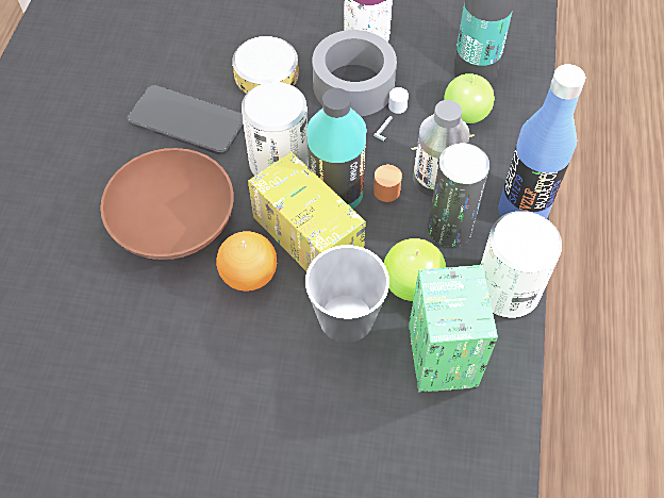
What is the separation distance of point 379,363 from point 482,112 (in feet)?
1.152

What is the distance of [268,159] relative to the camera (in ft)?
3.125

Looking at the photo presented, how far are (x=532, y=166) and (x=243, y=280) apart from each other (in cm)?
33.3

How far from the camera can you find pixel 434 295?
0.779 metres

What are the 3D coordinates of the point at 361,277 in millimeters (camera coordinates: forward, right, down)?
(886, 32, 31)

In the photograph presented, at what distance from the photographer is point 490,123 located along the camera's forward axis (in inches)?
41.36

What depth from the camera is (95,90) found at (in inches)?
42.56

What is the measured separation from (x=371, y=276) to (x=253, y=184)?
168mm

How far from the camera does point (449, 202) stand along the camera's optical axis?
877mm

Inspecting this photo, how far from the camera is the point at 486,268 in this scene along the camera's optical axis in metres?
0.860

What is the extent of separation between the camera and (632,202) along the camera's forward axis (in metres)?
1.845

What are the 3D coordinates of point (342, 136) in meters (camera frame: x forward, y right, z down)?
(0.872, 0.011, -0.120)

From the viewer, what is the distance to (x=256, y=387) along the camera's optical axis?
86.5 cm

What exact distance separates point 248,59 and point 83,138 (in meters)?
0.233

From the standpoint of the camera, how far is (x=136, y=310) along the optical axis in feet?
2.996

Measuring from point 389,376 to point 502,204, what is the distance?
0.250 metres

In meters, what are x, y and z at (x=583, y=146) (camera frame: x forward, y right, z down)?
(1.929, 0.598, -0.244)

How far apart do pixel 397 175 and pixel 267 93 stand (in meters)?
0.179
